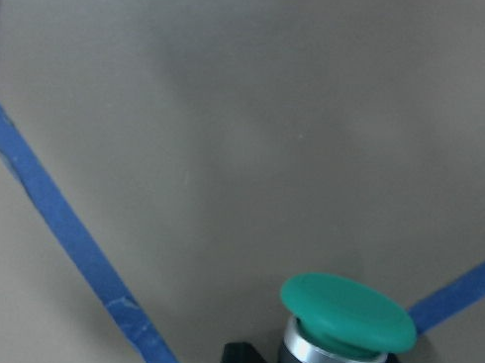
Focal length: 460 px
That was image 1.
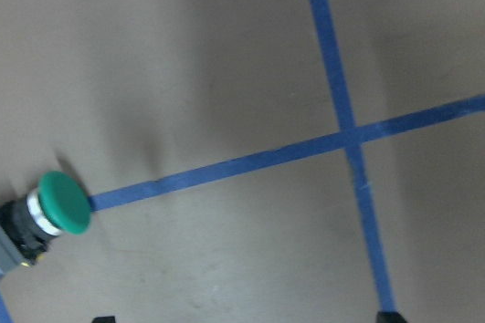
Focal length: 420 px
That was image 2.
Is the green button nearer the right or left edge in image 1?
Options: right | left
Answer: right
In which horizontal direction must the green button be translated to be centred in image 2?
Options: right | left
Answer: right
